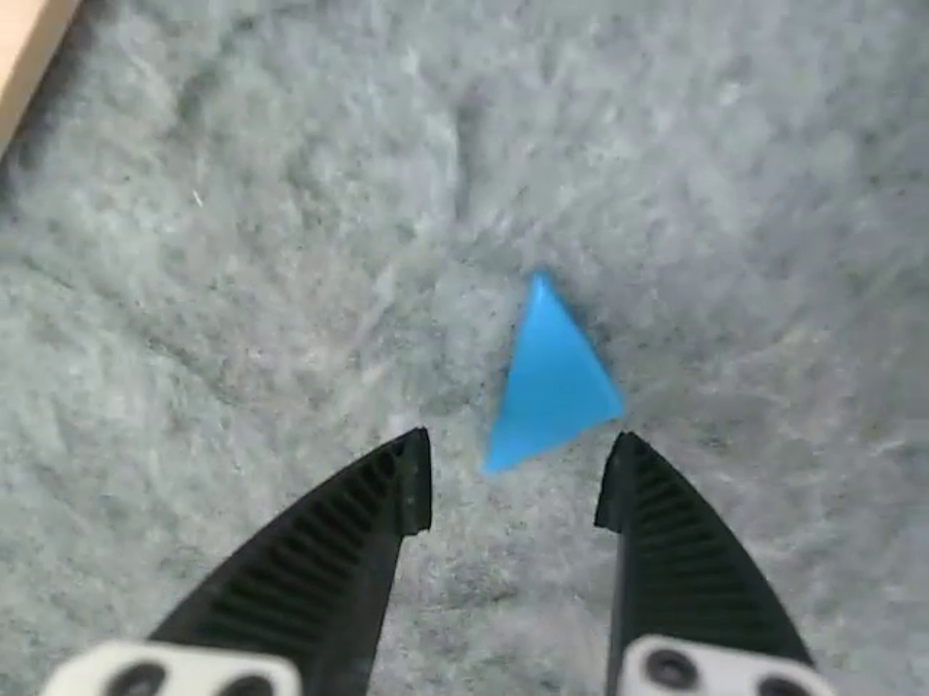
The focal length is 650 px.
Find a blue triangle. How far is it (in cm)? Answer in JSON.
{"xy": [550, 383], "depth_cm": 13.7}
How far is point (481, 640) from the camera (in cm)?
17.5
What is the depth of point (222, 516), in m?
0.157
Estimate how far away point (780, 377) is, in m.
0.139
